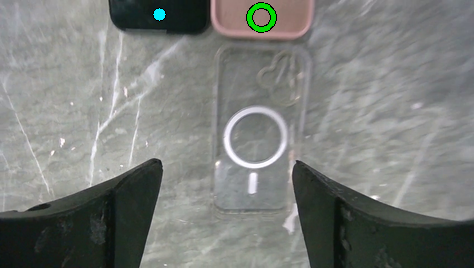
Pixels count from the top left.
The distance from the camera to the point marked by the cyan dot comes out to 0.17m.
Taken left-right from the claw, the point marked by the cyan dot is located 0.05m to the left.
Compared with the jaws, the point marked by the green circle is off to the right.
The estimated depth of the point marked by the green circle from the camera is 0.18m.
